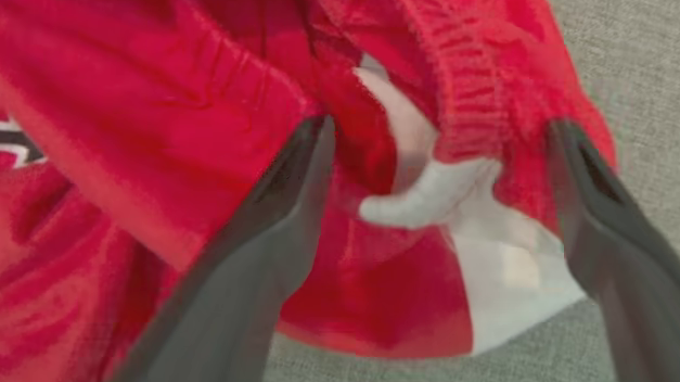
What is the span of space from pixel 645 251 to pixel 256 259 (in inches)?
2.11

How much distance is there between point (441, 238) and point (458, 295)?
0.044 feet

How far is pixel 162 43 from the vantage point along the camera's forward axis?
0.12 metres

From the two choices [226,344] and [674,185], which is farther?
[674,185]

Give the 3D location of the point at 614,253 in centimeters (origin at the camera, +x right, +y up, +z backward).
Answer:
(3.9, -0.9, -7.3)

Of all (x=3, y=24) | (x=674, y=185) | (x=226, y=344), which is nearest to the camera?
(x=226, y=344)

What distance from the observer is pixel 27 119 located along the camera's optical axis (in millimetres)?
114

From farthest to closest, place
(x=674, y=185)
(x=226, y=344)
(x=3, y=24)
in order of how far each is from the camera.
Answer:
(x=674, y=185) > (x=3, y=24) > (x=226, y=344)

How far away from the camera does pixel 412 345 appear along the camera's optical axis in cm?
12.7

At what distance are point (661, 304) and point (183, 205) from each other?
88 mm

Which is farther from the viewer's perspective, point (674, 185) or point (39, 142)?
point (674, 185)

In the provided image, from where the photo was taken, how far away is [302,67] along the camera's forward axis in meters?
0.12

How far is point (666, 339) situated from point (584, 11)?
11.6 centimetres

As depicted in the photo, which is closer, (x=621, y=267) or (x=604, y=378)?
(x=621, y=267)

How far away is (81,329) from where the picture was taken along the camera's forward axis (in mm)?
128

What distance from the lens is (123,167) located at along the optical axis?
0.12 metres

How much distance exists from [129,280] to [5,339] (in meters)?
0.03

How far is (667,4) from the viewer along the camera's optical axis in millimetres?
143

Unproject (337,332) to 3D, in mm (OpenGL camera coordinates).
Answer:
(0, -33, -133)

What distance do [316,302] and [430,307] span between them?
0.088 feet

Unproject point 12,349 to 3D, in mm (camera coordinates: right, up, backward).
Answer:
(-69, -33, -128)

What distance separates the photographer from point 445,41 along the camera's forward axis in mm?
84

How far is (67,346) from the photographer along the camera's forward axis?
128 millimetres
